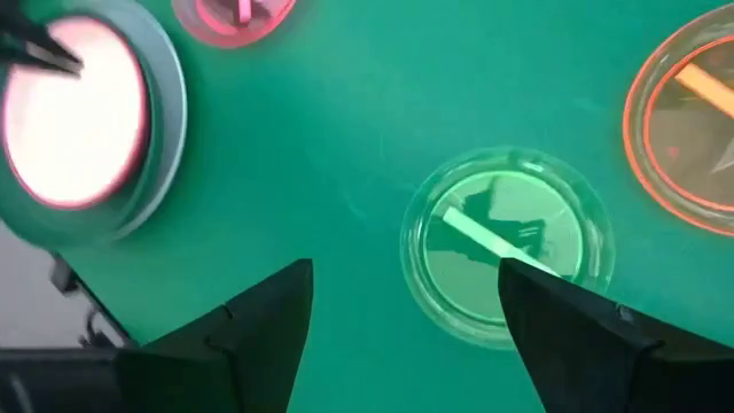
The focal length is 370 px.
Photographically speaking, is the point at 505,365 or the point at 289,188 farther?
the point at 289,188

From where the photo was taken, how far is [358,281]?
330mm

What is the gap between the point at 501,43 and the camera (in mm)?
297

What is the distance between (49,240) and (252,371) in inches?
17.73

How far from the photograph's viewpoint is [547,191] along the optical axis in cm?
28.7

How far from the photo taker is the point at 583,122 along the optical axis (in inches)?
11.02

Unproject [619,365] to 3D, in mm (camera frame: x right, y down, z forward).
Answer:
(42, 26, 61)

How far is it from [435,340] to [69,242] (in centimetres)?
38.0

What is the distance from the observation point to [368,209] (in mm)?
328

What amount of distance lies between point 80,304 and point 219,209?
0.734 ft

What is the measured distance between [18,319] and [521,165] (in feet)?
1.986

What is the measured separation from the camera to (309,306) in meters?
0.101

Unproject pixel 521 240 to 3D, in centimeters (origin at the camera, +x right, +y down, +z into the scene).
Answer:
(12.0, 2.5, 29.2)

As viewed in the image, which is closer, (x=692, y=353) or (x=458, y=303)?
(x=692, y=353)

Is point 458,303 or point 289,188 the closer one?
point 458,303

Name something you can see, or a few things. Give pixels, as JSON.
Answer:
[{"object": "small clear orange plate", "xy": [686, 130]}]

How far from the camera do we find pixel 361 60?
33.1 centimetres

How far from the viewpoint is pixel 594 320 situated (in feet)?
0.221
